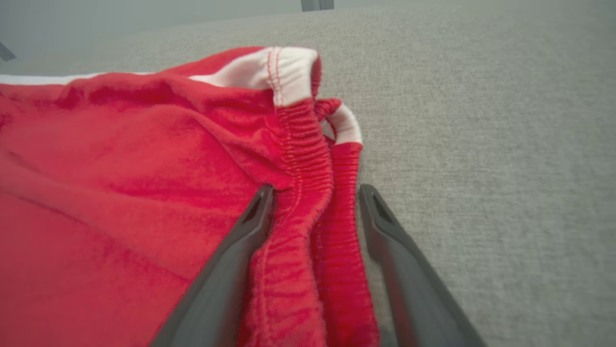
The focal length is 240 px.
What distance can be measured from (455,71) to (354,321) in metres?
0.15

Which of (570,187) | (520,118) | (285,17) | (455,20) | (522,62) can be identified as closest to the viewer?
(570,187)

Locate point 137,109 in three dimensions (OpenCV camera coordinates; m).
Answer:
(-0.093, -0.035, 0.128)

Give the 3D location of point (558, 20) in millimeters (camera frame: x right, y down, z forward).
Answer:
(189, -115, 168)

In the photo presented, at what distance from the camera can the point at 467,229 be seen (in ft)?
0.29

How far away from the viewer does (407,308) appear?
0.202ft

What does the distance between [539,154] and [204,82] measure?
15.4 cm

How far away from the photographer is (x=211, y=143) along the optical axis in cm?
11.0

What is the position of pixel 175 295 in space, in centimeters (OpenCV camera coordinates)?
(-4.7, 4.3, 8.3)

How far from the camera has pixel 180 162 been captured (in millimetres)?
106

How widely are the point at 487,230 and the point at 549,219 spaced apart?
0.02 meters

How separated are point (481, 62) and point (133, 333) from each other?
8.46 inches

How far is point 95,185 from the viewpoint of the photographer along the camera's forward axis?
4.21 inches

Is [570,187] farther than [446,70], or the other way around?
[446,70]

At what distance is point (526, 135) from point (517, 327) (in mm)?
83

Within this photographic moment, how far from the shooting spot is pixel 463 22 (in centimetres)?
17.8

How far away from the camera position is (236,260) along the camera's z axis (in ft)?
0.24

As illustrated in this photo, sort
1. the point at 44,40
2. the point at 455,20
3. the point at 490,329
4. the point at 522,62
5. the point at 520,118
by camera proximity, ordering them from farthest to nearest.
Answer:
the point at 44,40 → the point at 455,20 → the point at 522,62 → the point at 520,118 → the point at 490,329

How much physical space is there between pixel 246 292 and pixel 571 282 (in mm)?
106

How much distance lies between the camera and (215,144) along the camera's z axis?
0.11 metres

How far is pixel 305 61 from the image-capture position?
9.1 centimetres

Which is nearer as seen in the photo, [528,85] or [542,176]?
[542,176]

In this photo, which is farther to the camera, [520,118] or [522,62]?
[522,62]
